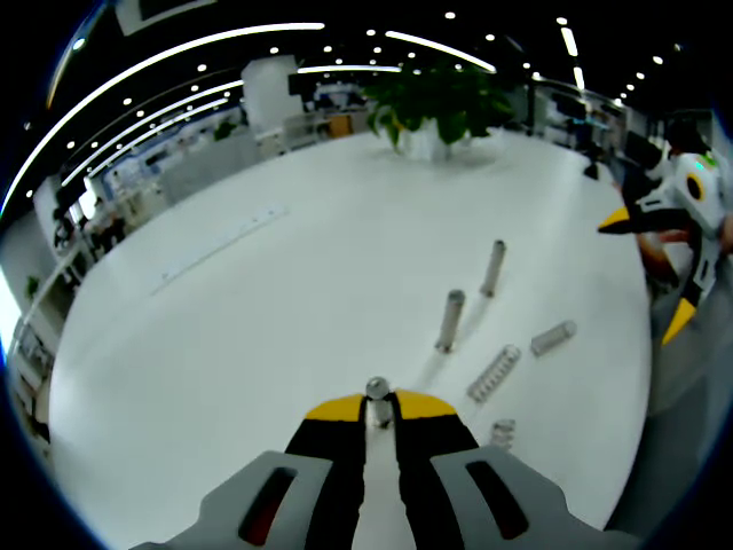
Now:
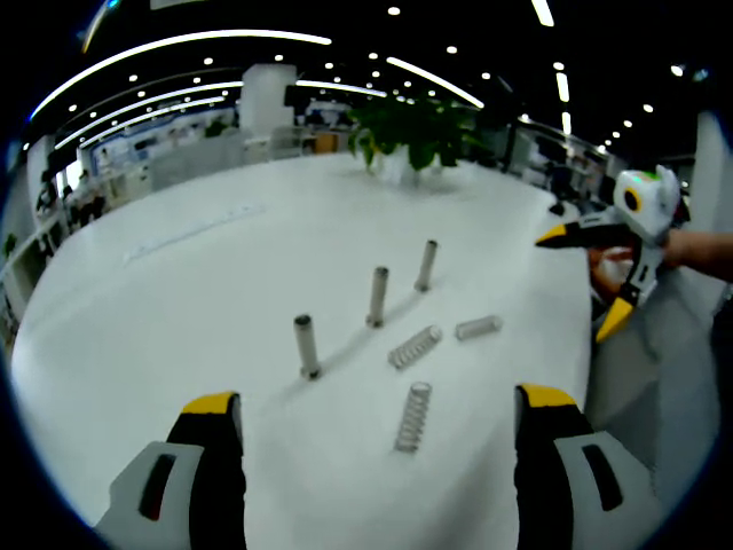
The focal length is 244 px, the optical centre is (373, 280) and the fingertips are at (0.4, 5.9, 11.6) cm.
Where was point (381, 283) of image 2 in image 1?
[456, 310]
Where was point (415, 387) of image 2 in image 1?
[498, 424]
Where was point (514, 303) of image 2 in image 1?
[577, 297]
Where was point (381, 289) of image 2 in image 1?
[456, 315]
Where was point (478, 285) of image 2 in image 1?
[541, 281]
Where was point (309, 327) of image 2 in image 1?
[381, 384]
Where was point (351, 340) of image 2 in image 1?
[422, 374]
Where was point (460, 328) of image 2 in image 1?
[536, 342]
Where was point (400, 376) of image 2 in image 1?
[480, 409]
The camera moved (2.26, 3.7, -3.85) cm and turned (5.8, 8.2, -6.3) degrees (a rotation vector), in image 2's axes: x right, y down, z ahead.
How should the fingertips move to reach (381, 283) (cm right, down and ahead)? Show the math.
In image 1: (456, 310)
Lens distortion: small
With the camera's turn undone = (456, 310) rotated by (-5.8, -8.2, 6.3) degrees = (415, 341)
Parallax in y = 341 - 283 = 58 px
Pixels from centre = 341 - 280 = 61 px
Depth = (focal length * move down - pixels from centre * move ahead) / parallax = (244 * 3.7 - 61 * (-3.85)) / 58 = (902.8 - (-234.85)) / 58 = 1137.65 / 58 = 19.6 cm
Right of the camera = (x - centre x) * depth / focal length = (381 - 373) * 19.6 / 244 = 0.6 cm
Down from the camera = (y - centre y) * depth / focal length = (283 - 280) * 19.6 / 244 = 0.2 cm
From the fingertips = (right, down, depth) - fingertips = (0.6, 0.2, 19.6) - (0.4, 5.9, 11.6) = (0.2, -5.7, 8.0) cm
Between the fingers? no
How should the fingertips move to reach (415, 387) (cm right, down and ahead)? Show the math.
In image 1: (498, 424)
Lens distortion: too large to triangulate
Estimated depth ~ 16.8 cm
Right of the camera ~ 3.1 cm
Down from the camera ~ 8.0 cm
From the fingertips = (right, down, depth) - fingertips = (3.1, 8.0, 16.8) - (0.4, 5.9, 11.6) = (2.7, 2.1, 5.2) cm
Between the fingers? no
